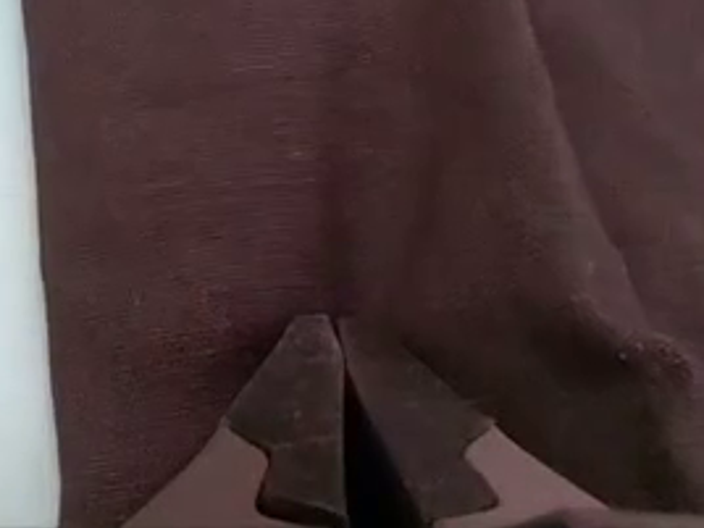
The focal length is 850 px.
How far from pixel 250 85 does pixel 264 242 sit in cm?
2.7

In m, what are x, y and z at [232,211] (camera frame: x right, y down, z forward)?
(-0.019, -0.008, 0.129)

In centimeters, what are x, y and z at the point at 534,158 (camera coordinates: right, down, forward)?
(2.7, -1.6, 13.3)

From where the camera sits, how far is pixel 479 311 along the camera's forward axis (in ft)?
0.419

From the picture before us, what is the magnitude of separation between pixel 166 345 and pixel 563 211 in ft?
0.202

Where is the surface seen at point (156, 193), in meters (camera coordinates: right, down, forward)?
(-0.030, -0.011, 0.129)

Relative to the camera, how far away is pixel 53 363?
0.394ft

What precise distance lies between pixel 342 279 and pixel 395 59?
0.128ft

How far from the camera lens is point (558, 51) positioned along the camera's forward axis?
152mm

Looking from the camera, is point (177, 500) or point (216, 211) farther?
point (216, 211)

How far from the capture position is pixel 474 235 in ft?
0.427

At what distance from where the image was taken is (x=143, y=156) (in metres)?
0.131

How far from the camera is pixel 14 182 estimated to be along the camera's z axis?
13.0cm

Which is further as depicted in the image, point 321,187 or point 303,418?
point 321,187

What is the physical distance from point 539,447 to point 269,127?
0.204 feet

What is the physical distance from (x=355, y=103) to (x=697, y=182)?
0.193ft

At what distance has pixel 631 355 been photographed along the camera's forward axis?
125 mm

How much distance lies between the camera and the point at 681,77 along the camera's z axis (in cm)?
15.7

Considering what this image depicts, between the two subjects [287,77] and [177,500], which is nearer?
[177,500]

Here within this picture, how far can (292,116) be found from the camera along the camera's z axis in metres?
0.136
